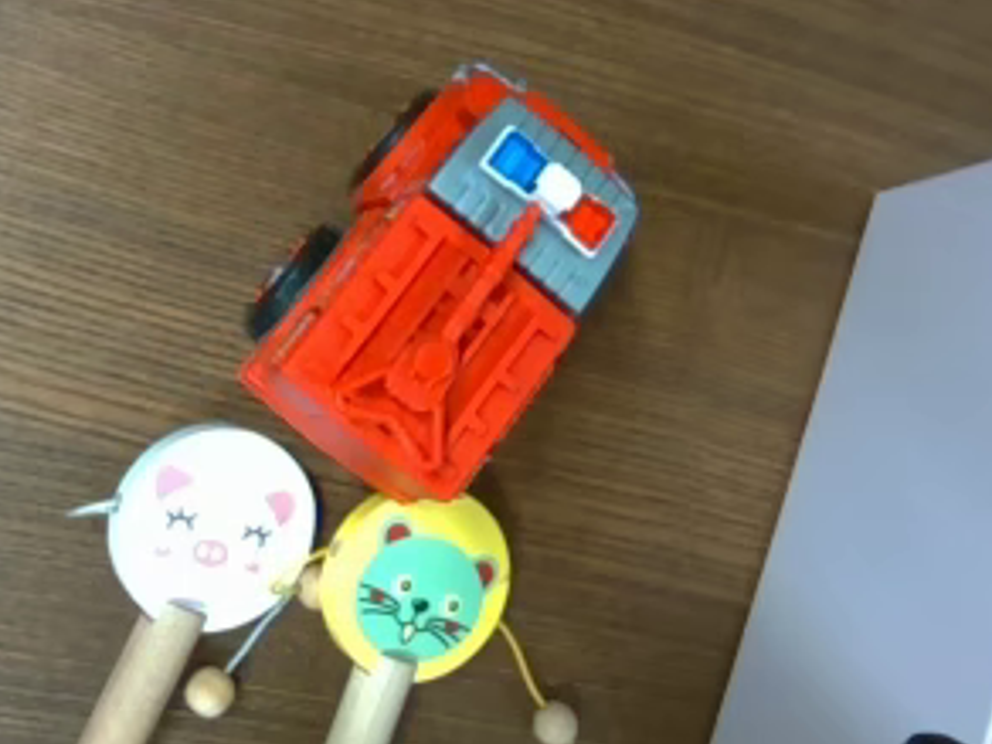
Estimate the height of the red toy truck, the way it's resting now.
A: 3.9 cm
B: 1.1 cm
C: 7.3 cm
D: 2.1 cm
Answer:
C
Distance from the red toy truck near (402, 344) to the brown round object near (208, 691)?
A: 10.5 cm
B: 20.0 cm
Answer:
A
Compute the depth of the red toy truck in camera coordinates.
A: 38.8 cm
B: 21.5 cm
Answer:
B
